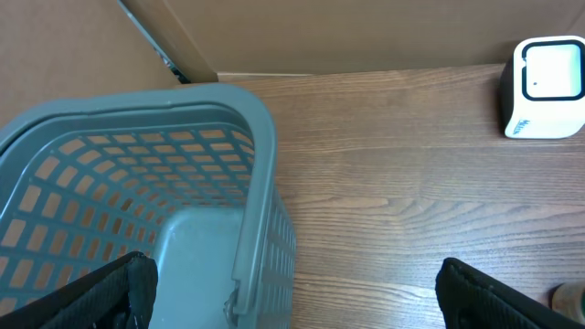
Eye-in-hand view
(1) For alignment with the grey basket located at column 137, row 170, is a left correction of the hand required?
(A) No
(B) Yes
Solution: (B)
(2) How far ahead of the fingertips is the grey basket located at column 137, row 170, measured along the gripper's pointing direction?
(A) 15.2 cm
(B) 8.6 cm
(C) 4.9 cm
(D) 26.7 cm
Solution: (D)
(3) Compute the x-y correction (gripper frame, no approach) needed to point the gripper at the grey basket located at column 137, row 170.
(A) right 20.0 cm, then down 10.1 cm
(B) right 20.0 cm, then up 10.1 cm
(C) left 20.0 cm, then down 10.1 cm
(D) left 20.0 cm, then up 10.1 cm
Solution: (C)
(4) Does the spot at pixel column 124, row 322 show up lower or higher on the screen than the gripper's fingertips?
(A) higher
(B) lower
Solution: (B)
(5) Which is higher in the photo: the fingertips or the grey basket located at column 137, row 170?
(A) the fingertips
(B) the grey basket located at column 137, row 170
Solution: (B)
